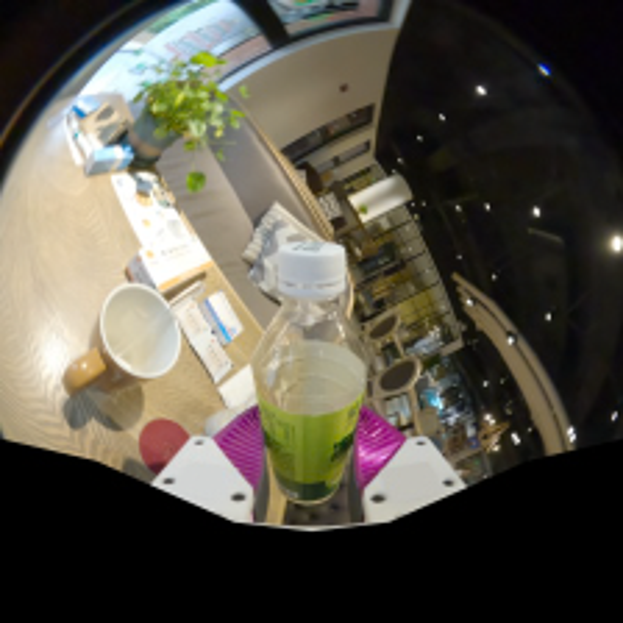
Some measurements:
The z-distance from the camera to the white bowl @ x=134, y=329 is 8 inches.
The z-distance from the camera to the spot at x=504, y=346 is 129 inches.
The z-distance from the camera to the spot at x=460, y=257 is 164 inches.
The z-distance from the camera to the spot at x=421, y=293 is 229 inches.
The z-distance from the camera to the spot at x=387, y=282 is 234 inches.
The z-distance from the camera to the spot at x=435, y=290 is 225 inches.
